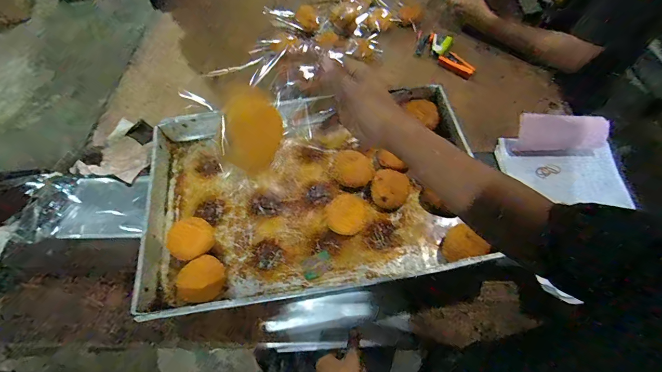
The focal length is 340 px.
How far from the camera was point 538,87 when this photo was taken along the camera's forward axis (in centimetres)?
84.3

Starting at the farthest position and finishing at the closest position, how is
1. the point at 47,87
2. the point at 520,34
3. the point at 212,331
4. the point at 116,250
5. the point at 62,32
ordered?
the point at 62,32
the point at 47,87
the point at 520,34
the point at 116,250
the point at 212,331

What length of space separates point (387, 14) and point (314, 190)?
2.025ft

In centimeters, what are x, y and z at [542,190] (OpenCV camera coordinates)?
(42.3, 0.9, 67.3)

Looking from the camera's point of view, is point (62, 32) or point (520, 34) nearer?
point (520, 34)

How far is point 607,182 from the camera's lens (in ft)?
2.131

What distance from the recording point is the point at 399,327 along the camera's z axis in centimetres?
57.4

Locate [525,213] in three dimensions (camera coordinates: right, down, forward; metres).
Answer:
(0.221, 0.031, 0.382)

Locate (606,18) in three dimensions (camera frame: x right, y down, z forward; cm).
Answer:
(81.3, -49.5, 99.2)

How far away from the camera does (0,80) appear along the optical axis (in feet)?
6.580

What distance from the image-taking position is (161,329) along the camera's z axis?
0.585m

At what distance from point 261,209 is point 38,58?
2.326 meters

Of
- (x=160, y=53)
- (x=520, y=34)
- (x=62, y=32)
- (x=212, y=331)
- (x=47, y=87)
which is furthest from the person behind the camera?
(x=62, y=32)

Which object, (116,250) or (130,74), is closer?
(116,250)

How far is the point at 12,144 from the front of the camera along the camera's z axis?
1924 mm

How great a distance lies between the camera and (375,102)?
0.339m

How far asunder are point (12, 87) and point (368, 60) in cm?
230.5

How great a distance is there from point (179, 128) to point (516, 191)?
62.2 cm

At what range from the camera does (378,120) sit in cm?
35.3

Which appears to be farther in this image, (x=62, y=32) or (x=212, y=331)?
(x=62, y=32)

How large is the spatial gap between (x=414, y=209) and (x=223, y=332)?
40.6 centimetres

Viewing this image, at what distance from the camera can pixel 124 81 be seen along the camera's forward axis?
3.054ft

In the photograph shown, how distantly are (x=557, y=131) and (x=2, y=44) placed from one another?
9.469ft
